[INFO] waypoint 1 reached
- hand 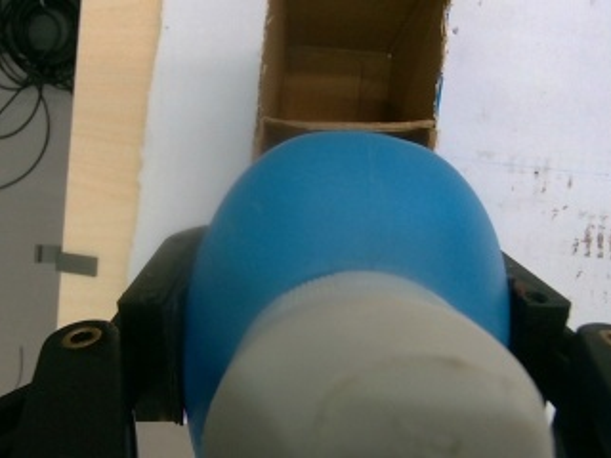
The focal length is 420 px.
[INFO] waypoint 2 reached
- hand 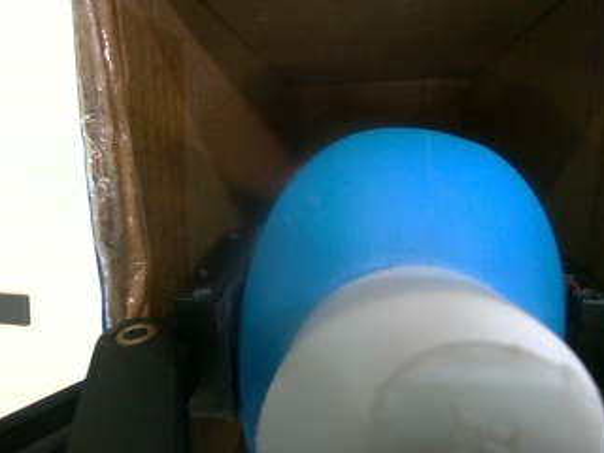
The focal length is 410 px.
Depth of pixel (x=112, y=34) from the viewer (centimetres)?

6.8 cm.

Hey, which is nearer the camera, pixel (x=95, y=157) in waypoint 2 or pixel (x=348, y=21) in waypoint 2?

Pixel (x=95, y=157) in waypoint 2.

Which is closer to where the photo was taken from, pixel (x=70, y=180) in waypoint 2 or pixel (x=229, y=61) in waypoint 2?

Pixel (x=229, y=61) in waypoint 2.

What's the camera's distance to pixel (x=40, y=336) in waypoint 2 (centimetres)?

29.2 cm.

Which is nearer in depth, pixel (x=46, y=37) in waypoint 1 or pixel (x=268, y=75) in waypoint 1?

Pixel (x=268, y=75) in waypoint 1.

